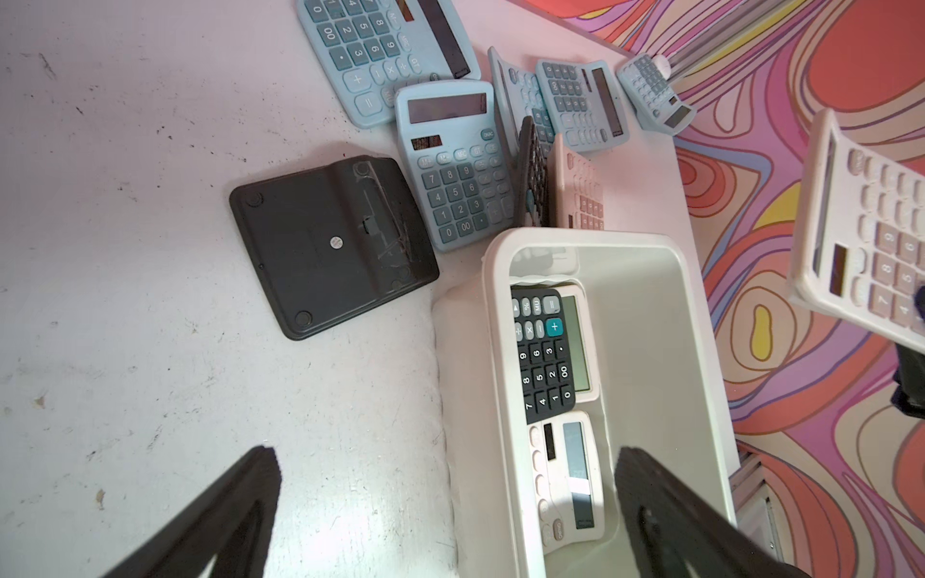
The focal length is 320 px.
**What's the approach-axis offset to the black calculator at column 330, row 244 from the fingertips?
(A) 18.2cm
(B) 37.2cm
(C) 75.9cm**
(A) 18.2cm

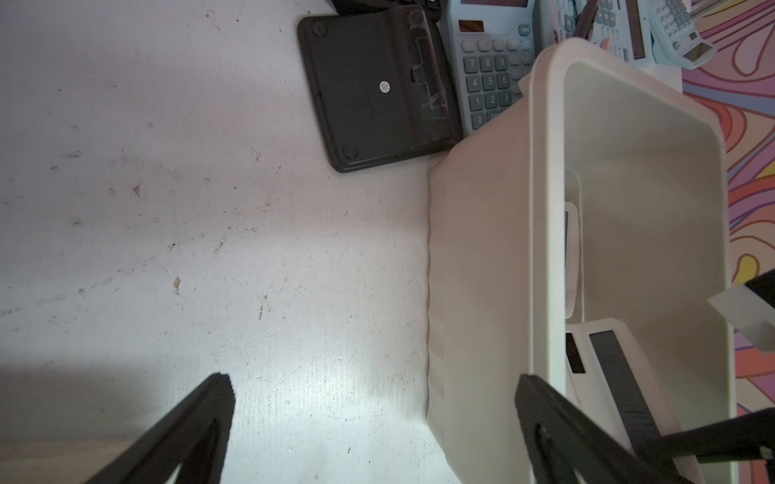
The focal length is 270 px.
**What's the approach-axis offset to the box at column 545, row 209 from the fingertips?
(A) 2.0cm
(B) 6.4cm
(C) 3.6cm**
(B) 6.4cm

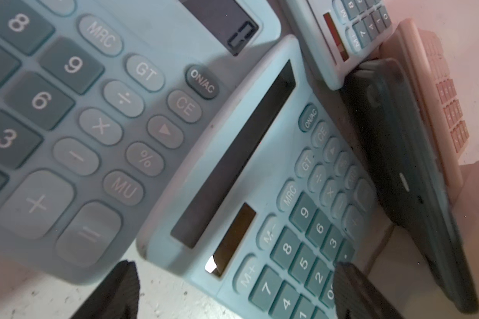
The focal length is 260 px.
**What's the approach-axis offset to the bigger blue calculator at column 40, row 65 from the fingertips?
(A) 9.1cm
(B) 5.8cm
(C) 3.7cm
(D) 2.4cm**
(C) 3.7cm

